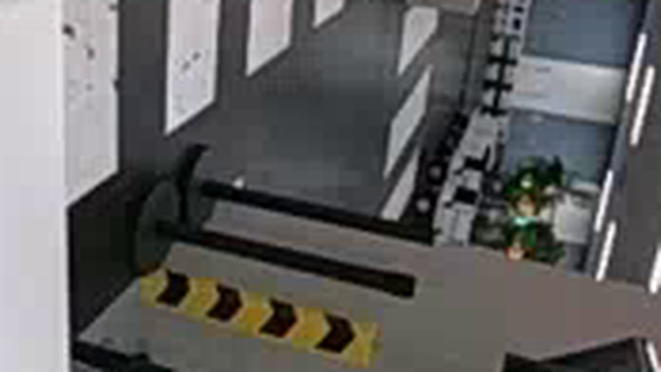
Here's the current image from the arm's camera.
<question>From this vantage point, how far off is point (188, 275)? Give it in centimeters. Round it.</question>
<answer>280 cm</answer>
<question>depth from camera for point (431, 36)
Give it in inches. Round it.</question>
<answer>335 in</answer>
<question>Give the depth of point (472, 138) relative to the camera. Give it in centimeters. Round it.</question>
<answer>1232 cm</answer>
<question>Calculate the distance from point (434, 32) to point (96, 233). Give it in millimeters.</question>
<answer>6740 mm</answer>
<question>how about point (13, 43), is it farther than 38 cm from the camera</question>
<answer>yes</answer>
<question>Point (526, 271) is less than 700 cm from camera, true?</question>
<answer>yes</answer>
